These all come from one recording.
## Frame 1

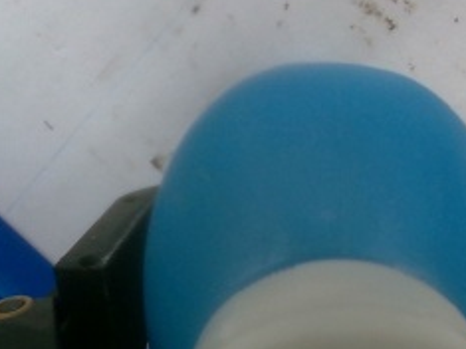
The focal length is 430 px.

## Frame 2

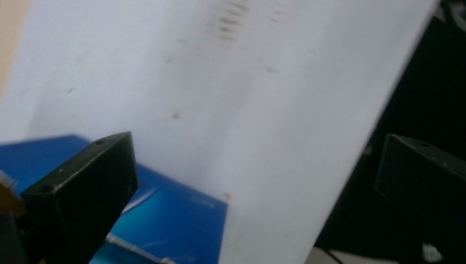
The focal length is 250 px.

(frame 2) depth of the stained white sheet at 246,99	33.6 centimeters
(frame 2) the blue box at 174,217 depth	25.9 centimeters
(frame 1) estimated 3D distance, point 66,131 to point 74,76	2.8 centimeters
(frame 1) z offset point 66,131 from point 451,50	3.1 centimeters
